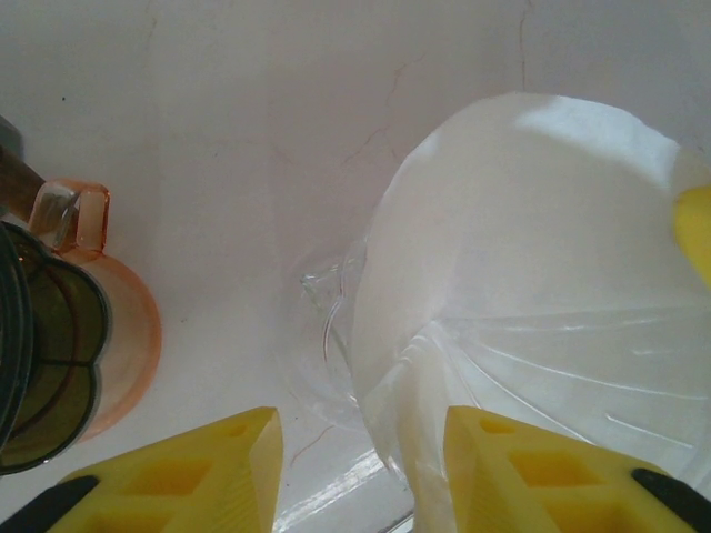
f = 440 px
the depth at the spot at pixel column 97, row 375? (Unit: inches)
It's about 6.3 in away.
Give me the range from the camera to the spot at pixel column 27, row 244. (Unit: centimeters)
I'd estimate 16.1 cm.
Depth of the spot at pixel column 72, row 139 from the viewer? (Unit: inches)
That's 10.0 in.
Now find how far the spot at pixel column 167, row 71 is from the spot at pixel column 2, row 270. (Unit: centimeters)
Somewhere around 22.3 cm.
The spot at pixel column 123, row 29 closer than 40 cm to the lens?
Yes.
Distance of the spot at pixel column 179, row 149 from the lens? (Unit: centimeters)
Approximately 26.8 cm.
